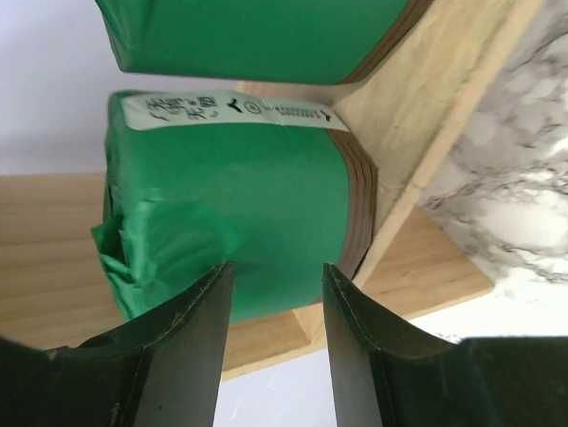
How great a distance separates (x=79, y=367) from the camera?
0.043 m

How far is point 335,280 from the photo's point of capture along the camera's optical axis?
11.6 centimetres

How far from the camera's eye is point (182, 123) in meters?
0.139

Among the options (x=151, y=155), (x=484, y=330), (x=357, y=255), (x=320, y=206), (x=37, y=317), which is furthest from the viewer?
(x=484, y=330)

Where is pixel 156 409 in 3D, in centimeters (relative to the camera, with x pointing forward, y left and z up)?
(6.4, 2.2, -3.4)

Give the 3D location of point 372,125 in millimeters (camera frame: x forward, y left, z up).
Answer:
(182, -43, 43)

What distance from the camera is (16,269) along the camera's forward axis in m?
0.229

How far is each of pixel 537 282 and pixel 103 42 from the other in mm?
479

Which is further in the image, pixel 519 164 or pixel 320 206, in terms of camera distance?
pixel 519 164

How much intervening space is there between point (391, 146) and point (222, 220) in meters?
0.087

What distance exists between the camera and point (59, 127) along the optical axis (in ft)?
1.192

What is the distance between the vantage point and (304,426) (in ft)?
1.501

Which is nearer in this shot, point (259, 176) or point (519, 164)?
point (259, 176)

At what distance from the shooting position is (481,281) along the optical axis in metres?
0.353

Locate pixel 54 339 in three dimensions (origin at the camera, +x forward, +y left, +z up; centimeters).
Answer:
(20.3, 12.6, -6.9)

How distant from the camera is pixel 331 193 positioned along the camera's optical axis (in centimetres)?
16.0

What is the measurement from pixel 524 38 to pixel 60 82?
16.90 inches

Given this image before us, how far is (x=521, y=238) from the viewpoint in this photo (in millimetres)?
329

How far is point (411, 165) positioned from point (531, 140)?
0.223 meters

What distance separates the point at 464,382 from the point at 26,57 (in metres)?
0.447

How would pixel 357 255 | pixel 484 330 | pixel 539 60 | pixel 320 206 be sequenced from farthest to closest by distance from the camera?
1. pixel 484 330
2. pixel 539 60
3. pixel 357 255
4. pixel 320 206

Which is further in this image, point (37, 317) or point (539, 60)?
point (539, 60)

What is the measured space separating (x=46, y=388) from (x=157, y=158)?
0.095m
